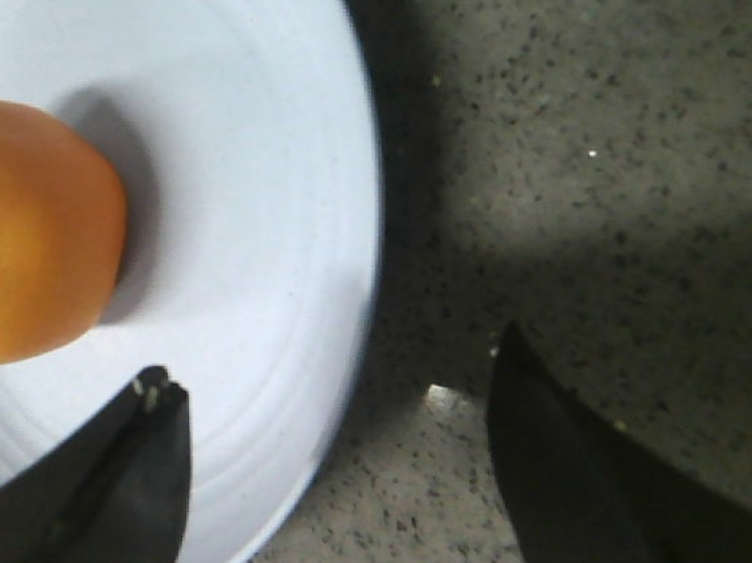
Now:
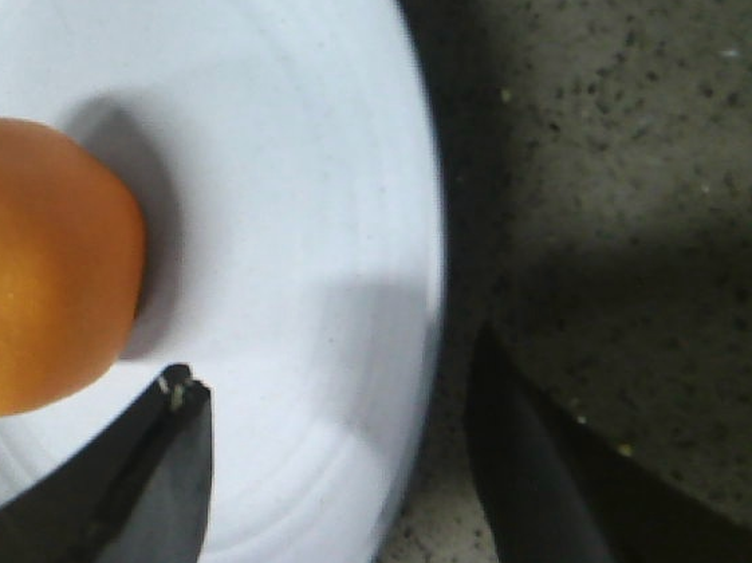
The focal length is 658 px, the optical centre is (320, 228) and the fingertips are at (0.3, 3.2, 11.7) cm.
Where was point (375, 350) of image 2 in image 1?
[328, 298]
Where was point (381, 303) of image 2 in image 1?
[333, 259]
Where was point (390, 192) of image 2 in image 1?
[341, 162]
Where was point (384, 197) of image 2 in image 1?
[336, 168]
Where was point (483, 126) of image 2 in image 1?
[418, 107]
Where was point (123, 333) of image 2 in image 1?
[107, 290]
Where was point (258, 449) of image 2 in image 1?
[226, 395]
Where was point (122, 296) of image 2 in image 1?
[106, 256]
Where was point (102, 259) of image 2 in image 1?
[90, 221]
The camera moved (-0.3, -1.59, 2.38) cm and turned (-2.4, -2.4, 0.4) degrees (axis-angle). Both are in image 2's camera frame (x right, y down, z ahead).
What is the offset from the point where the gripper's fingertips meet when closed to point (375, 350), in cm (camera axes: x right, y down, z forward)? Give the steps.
Same point in image 1: (328, 298)
Lens distortion: small
Without the rotation = (328, 298) rotated by (2.4, 2.4, -0.4) degrees = (356, 270)
Parallax in y = 270 − 350 = -80 px
Pixels from centre = 270 − 228 = 42 px
Depth = (focal length × move down − pixels from centre × move ahead) / parallax = (658 × (-1.59) − 42 × 2.38) / (-80) = (-1046.22 − 99.96) / (-80) = -1146.18 / (-80) = 14.3 cm
Right of the camera = (x − centre x) × depth / focal length = (375 − 320) × 14.3 / 658 = 1.2 cm
Down from the camera = (y − centre y) × depth / focal length = (350 − 228) × 14.3 / 658 = 2.7 cm
Offset = (right, down, depth) − fingertips = (1.2, 2.7, 14.3) − (0.3, 3.2, 11.7) = (0.9, -0.5, 2.6) cm
Between the fingers? no
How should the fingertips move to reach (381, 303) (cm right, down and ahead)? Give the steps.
Same point in image 1: (333, 259)
Lens distortion: small
Without the rotation = (333, 259) rotated by (2.4, 2.4, -0.4) degrees = (361, 231)
Parallax in y = 231 − 303 = -72 px
Pixels from centre = 231 − 228 = 3 px
Depth = (focal length × move down − pixels from centre × move ahead) / parallax = (658 × (-1.59) − 3 × 2.38) / (-72) = (-1046.22 − 7.14) / (-72) = -1053.36 / (-72) = 14.6 cm
Right of the camera = (x − centre x) × depth / focal length = (381 − 320) × 14.6 / 658 = 1.4 cm
Down from the camera = (y − centre y) × depth / focal length = (303 − 228) × 14.6 / 658 = 1.7 cm
Offset = (right, down, depth) − fingertips = (1.4, 1.7, 14.6) − (0.3, 3.2, 11.7) = (1.1, -1.5, 2.9) cm
Between the fingers? no
